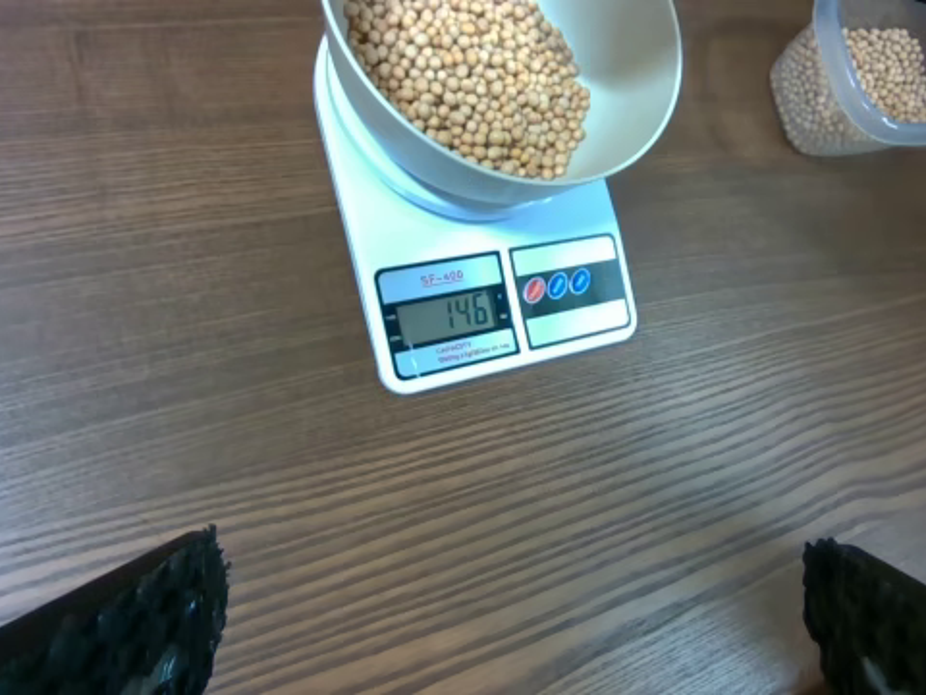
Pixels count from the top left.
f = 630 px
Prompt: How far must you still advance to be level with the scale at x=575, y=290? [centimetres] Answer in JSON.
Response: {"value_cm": 25.6}

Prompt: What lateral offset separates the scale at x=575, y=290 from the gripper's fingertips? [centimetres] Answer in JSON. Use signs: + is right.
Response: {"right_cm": 2.5}

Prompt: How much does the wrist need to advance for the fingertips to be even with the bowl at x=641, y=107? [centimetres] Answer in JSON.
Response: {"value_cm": 25.4}

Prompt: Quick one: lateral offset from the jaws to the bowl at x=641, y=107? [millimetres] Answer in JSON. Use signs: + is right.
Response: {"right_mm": 54}

